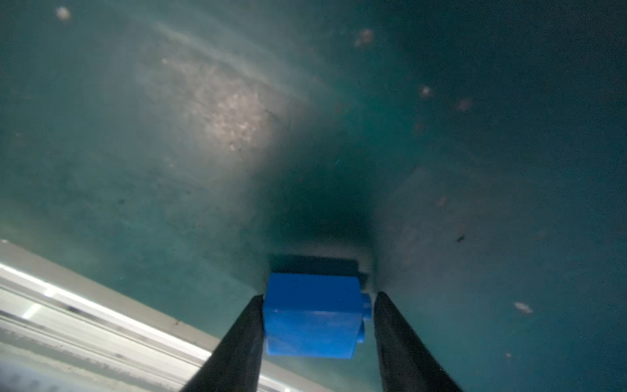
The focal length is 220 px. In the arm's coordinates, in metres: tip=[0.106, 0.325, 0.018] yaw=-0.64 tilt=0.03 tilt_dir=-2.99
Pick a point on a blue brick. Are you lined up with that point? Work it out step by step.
Blue brick: pixel (312, 315)
Where the gripper would land: (311, 310)
Gap right in the picture ≈ 0.001 m
Gap up in the picture ≈ 0.011 m, after correcting for the viewing angle (in raw pixels, the point is below the landing spot)
Picture right, in the arm's axes = (cos(yaw), sin(yaw)) = (cos(-0.64), sin(-0.64)) = (0.802, -0.597)
Picture up, in the arm's axes = (-sin(yaw), cos(yaw)) = (0.597, 0.802)
Move = gap right · picture right + gap up · picture up = 0.001 · (0.802, -0.597) + 0.011 · (0.597, 0.802) = (0.007, 0.008) m
Target = tip + move = (0.106, 0.325) + (0.007, 0.008) = (0.113, 0.333) m
Length of the move = √(0.007² + 0.008²) = 0.011 m
Lined up (within 0.02 m)? 0.011 < 0.02, so yes
